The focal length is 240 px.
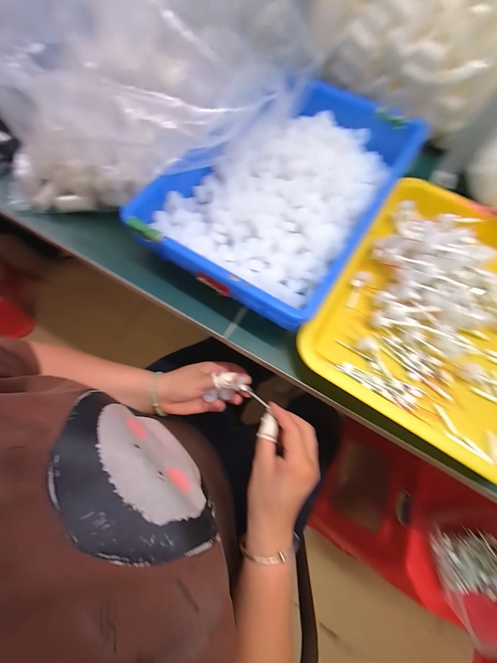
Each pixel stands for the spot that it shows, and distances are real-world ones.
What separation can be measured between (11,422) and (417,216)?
1.629 feet

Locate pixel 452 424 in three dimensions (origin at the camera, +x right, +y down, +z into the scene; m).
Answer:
(0.217, 0.100, 0.259)

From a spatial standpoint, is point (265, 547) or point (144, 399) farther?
point (144, 399)

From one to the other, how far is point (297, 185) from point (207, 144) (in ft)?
0.39

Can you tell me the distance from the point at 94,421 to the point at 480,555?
2.068ft

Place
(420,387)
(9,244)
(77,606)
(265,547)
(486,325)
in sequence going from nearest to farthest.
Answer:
1. (77,606)
2. (265,547)
3. (420,387)
4. (486,325)
5. (9,244)

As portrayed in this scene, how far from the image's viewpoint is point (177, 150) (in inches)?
11.61

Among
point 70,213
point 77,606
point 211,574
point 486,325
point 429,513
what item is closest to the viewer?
point 77,606

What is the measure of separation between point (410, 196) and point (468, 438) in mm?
306

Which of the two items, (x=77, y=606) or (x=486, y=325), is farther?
(x=486, y=325)

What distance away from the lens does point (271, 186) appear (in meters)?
0.33

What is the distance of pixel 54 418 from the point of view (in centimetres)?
18.8

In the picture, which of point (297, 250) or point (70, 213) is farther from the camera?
point (70, 213)

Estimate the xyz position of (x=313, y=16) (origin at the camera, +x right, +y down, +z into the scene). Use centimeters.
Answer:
(9.4, -46.2, 37.6)

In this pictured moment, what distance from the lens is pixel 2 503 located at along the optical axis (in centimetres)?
14.8

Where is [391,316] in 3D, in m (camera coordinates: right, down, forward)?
(0.168, -0.017, 0.290)

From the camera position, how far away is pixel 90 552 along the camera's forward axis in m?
0.16

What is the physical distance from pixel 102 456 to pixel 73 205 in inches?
13.31

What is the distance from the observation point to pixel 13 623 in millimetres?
123

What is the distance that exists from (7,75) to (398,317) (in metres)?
0.45

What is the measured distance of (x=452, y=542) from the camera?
0.41 meters

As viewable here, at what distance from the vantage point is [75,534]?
0.16 m

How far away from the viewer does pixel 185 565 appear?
0.17 meters
